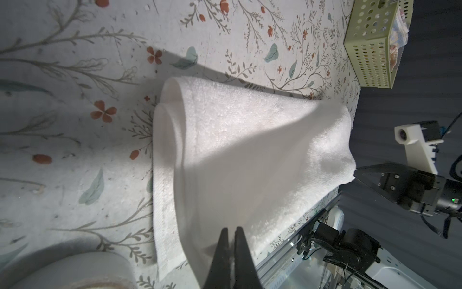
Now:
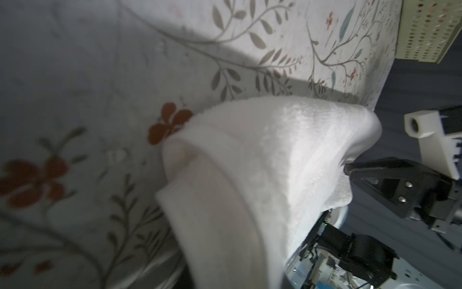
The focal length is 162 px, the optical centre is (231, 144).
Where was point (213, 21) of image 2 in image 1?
[225, 75]
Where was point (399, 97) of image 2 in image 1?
[373, 115]
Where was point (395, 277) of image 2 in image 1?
[378, 261]
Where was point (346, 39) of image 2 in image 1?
[296, 76]
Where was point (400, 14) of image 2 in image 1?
[348, 57]
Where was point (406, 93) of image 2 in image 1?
[378, 112]
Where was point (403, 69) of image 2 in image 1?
[371, 94]
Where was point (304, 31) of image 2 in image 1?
[264, 75]
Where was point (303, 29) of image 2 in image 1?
[264, 74]
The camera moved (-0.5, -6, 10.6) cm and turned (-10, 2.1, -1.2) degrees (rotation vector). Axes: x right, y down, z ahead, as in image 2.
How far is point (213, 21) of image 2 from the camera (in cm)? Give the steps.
Same point in image 1: (225, 75)
Lens distortion: small, but non-square pixels can throw off triangulation
Estimated depth ≈ 5.7 cm
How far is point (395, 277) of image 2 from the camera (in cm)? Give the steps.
Same point in image 1: (378, 261)
Lens distortion: small, but non-square pixels can throw off triangulation
Estimated depth ≈ 32.4 cm
